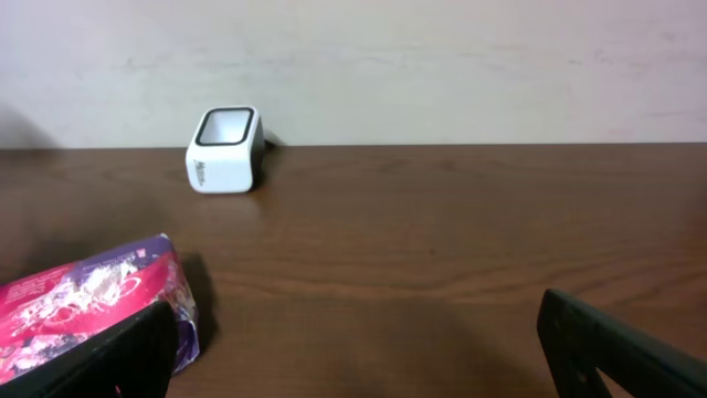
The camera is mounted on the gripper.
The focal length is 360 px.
The white barcode scanner right of the gripper?
1) Yes 2) No

2)

Could you tell me how far to the left or right the purple liner pack is from the fingers?
1) left: 20.3 cm 2) right: 20.3 cm

1)

How far is the white barcode scanner from where the picture was taken?
1) 46.9 cm 2) 157.9 cm 3) 86.1 cm

1)

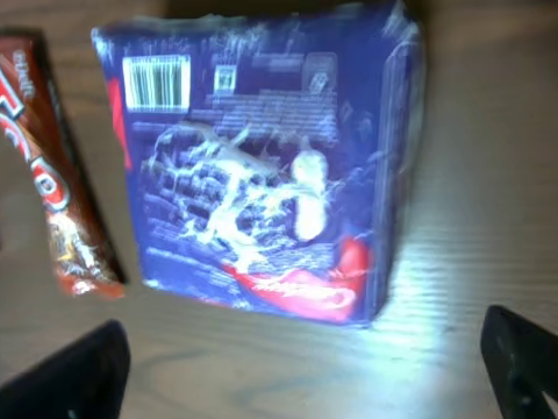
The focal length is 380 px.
The purple liner pack right of the gripper?
1) No 2) Yes

1)

How far is the purple liner pack from where the picture was taken?
1) 21.1 cm 2) 13.9 cm

2)

